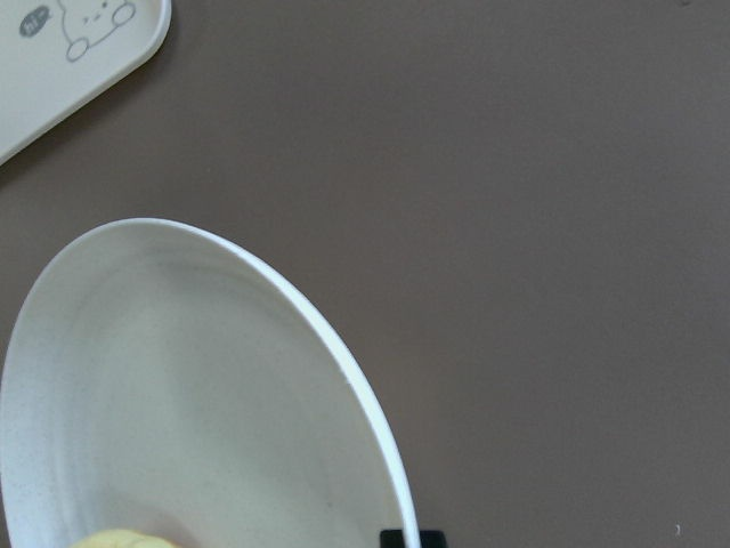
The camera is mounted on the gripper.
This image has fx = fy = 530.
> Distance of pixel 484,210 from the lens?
274 mm.
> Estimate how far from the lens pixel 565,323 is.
256 mm.
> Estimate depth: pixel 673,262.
242 mm.
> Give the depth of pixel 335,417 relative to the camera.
202 mm.
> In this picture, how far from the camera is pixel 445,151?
280 mm.
